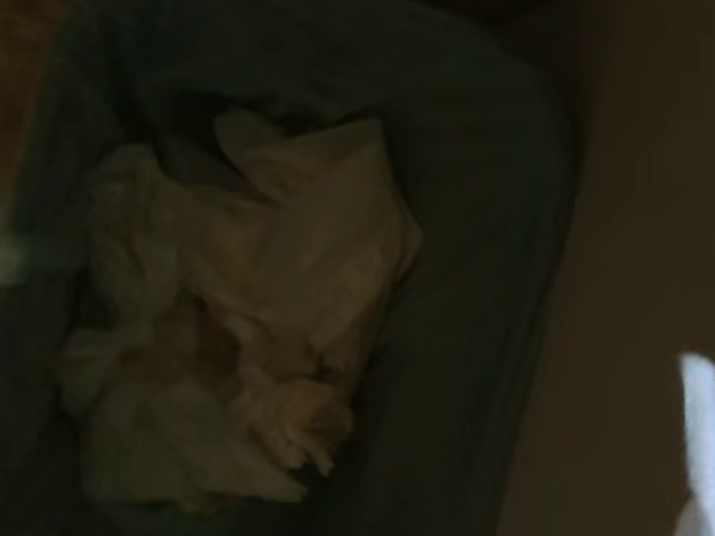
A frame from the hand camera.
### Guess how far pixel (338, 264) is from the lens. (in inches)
I'd say 28.9 in.

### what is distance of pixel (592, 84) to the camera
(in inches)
22.6 in, roughly.

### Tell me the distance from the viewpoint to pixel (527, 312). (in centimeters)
It's 56.4 cm away.

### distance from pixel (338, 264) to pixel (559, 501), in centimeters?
Around 27.1 cm, point to point.

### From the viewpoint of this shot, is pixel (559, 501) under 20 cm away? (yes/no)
no

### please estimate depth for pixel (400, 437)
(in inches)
Estimated at 26.1 in.

